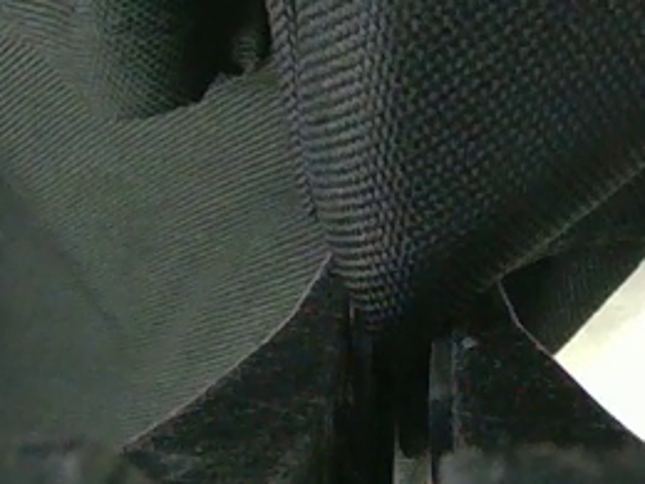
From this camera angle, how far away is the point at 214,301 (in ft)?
0.798

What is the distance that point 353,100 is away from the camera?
4.17 inches

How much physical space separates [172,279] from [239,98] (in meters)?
0.059

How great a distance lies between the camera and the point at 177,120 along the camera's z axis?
221mm

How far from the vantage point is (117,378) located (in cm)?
28.2

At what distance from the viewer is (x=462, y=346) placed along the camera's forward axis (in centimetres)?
10.0

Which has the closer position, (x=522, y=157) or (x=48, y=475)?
(x=48, y=475)

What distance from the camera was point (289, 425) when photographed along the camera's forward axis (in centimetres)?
8.4

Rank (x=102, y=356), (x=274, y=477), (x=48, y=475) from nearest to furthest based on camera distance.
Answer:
1. (x=48, y=475)
2. (x=274, y=477)
3. (x=102, y=356)

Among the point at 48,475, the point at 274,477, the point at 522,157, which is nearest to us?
the point at 48,475

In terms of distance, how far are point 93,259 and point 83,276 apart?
0.011 m

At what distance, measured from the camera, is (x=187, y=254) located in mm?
243

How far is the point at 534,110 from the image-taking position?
109 mm

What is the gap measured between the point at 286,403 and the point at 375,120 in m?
0.031

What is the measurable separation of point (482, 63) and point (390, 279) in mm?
25

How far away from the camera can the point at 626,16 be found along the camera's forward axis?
106 millimetres

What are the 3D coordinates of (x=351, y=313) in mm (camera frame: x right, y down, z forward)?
(3, 7, 112)

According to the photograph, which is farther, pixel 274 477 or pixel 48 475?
pixel 274 477

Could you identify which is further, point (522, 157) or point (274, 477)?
point (522, 157)

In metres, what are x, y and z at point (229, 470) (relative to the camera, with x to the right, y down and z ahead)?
(-0.006, 0.015, 0.074)

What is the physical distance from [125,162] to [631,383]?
11.6 cm

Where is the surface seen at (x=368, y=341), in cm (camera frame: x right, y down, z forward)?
(0.5, 1.0, 10.8)
